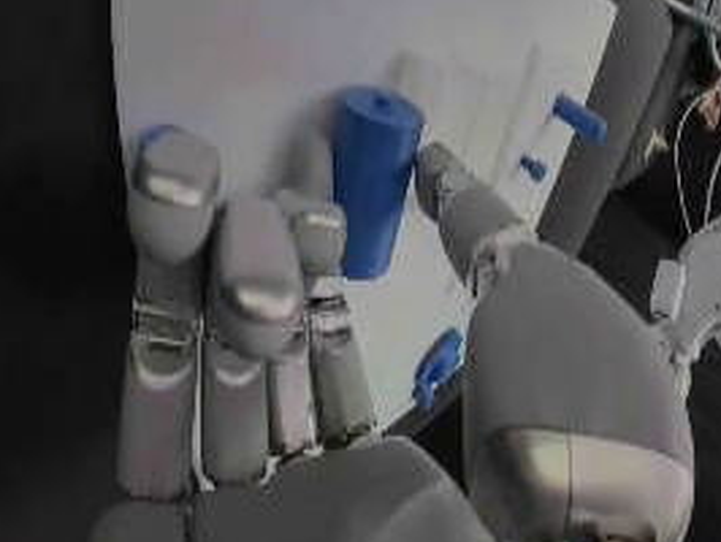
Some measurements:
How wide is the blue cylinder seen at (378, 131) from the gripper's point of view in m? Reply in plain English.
Maybe 0.028 m.
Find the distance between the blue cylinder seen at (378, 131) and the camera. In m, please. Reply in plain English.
The blue cylinder seen at (378, 131) sits about 0.128 m away.
